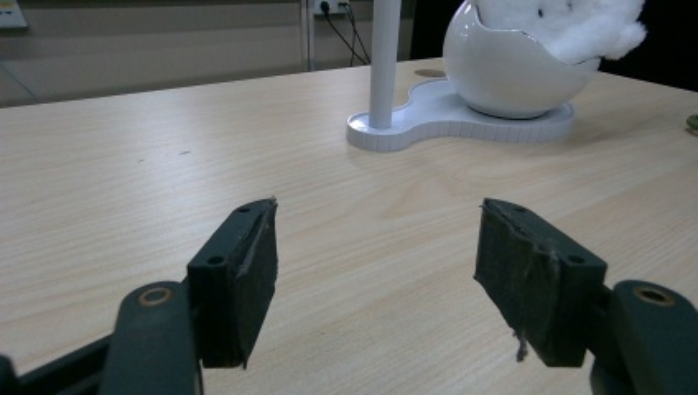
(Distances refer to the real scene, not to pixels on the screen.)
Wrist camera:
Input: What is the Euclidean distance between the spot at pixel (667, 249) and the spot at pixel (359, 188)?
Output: Roughly 0.182 meters.
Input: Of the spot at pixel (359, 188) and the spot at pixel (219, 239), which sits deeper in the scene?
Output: The spot at pixel (359, 188).
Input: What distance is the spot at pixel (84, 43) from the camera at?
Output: Roughly 1.149 meters.
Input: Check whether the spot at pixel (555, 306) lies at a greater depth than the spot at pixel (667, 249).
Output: No.
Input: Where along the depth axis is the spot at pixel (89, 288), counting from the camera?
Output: Roughly 0.165 meters.
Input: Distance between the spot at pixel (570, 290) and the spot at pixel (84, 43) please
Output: Roughly 1.498 meters.
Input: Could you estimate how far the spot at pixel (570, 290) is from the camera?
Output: Roughly 0.069 meters.
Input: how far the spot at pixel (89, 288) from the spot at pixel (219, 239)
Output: Roughly 0.133 meters.
